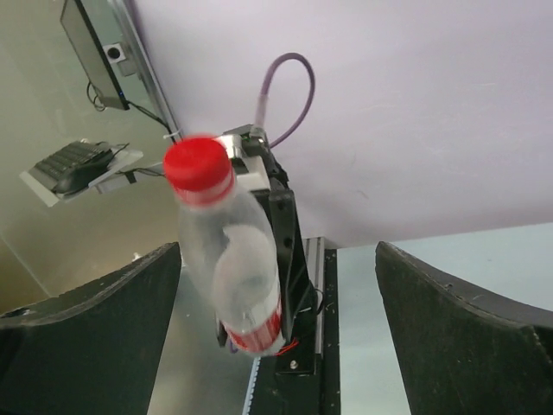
Measured sideways from the fingers, the position of the red cap is 4 cm left.
For the fingertips to be even with the red cap, the arm must advance 3 cm.
